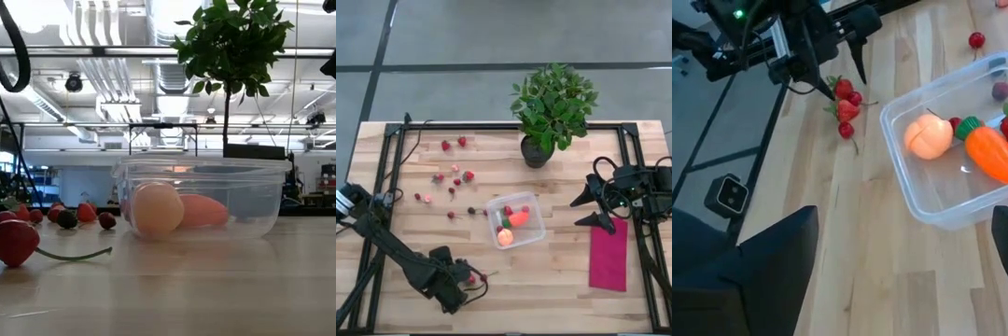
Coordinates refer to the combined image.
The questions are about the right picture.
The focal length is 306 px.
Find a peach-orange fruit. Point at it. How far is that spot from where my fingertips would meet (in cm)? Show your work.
Where the fingertips would meet: at (914, 219), depth ~ 10.9 cm
Peach-orange fruit: at (929, 135), depth ~ 33.6 cm
Forward = object depth - fingertip depth = 33.6 - 10.9 = 22.7 cm
Right of the fingertips ~ 3.8 cm
Down from the fingertips ~ -5.4 cm
Total distance = sqrt(forward**2 + right**2 + down**2) = sqrt(22.7**2 + 3.8**2 + (-5.4)**2) = 23.6 cm
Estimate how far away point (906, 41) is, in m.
0.55
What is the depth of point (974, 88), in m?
0.36
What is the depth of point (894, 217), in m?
0.34
